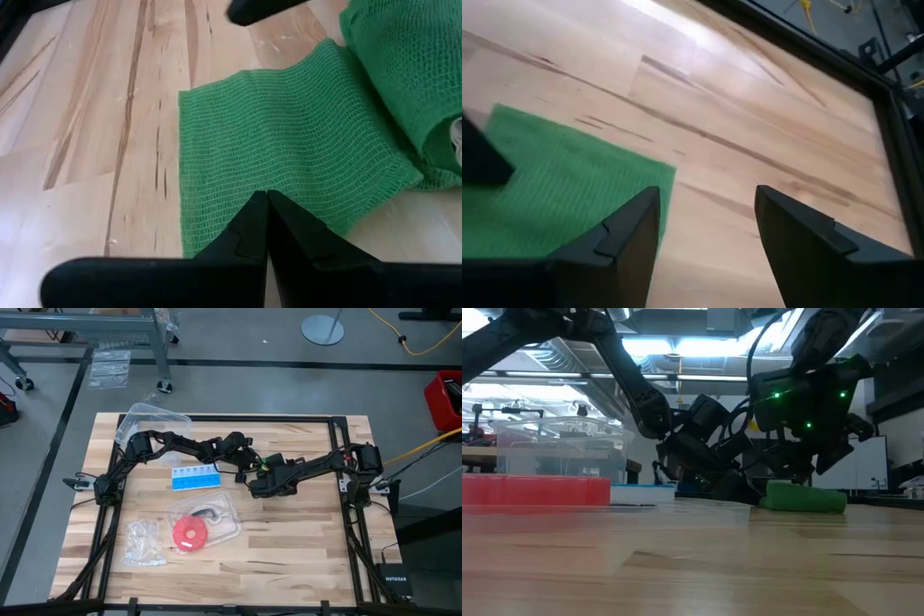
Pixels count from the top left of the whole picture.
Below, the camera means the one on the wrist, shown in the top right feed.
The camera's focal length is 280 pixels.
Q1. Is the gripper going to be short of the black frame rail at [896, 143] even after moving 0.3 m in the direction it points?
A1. Nope.

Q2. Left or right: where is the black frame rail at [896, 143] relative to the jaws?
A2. Right.

